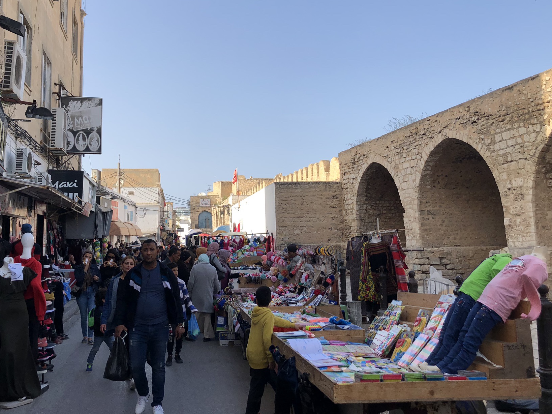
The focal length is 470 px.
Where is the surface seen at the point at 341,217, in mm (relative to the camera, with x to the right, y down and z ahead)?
(2821, 448, 20575)

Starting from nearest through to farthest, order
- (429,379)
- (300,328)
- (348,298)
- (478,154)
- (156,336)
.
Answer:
(429,379) → (156,336) → (300,328) → (348,298) → (478,154)

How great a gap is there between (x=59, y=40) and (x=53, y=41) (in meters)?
1.21

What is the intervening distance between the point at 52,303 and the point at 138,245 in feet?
49.7

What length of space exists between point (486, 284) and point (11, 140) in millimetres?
9304

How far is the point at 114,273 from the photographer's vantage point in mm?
7129

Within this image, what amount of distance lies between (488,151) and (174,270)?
8.91m

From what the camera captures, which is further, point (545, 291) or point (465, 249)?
point (465, 249)

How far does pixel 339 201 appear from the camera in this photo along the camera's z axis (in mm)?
20589

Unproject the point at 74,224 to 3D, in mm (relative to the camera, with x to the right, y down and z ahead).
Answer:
(-7069, 610, 16170)

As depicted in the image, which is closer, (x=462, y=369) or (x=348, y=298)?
(x=462, y=369)

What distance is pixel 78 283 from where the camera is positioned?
25.4 feet

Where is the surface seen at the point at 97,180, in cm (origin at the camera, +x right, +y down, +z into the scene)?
(-1345, -196, 3476)

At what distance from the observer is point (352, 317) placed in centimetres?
686

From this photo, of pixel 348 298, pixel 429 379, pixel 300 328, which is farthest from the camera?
pixel 348 298

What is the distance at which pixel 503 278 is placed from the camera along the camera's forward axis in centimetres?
411

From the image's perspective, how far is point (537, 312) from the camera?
13.3ft

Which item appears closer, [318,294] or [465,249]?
[318,294]

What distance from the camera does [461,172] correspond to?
15.1 meters

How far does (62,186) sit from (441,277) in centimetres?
1049

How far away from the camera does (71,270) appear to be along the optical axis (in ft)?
31.2

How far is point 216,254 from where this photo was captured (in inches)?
456

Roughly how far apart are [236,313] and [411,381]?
14.0ft
